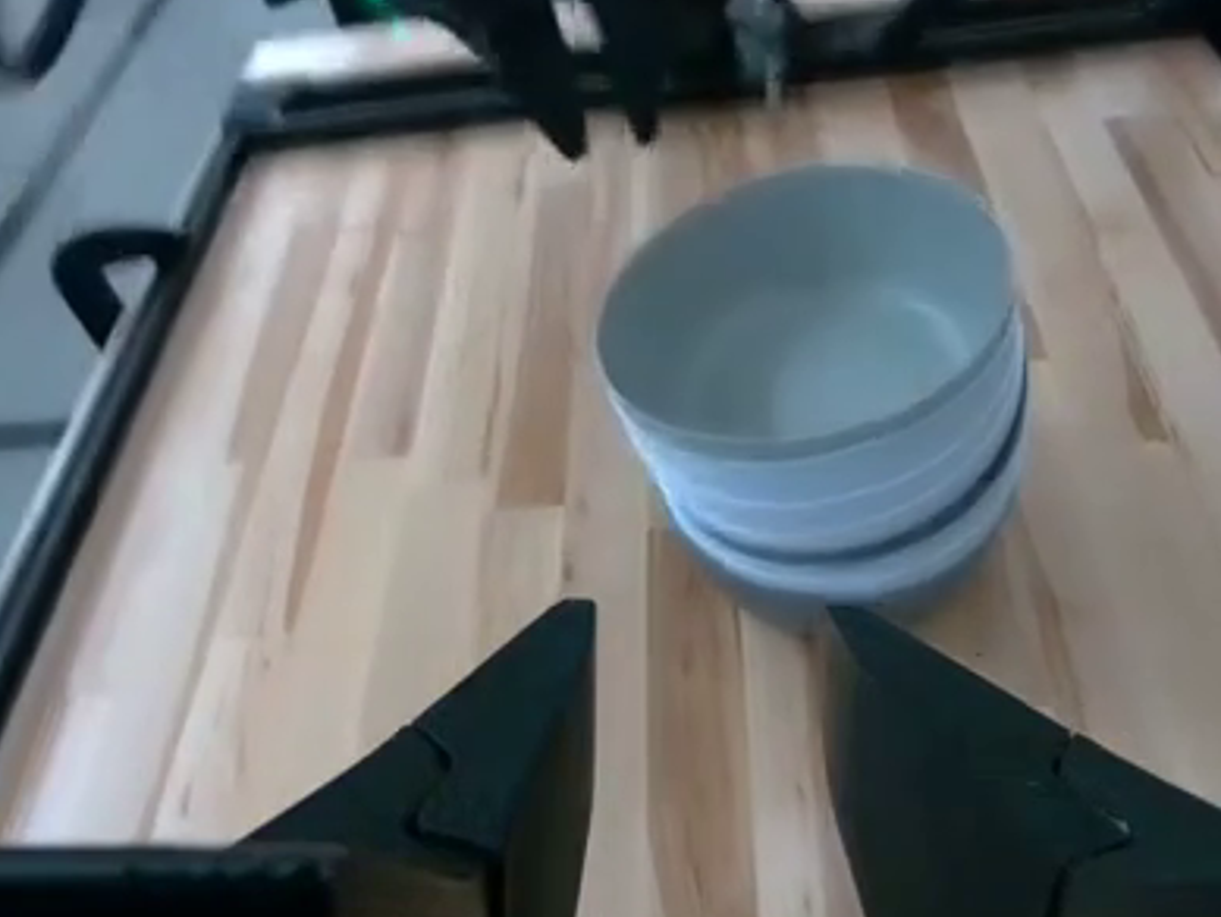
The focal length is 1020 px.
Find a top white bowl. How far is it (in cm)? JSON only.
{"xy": [808, 309], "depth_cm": 43.6}
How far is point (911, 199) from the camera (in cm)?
40.6
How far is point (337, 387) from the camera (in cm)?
61.6
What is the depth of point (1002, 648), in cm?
44.9
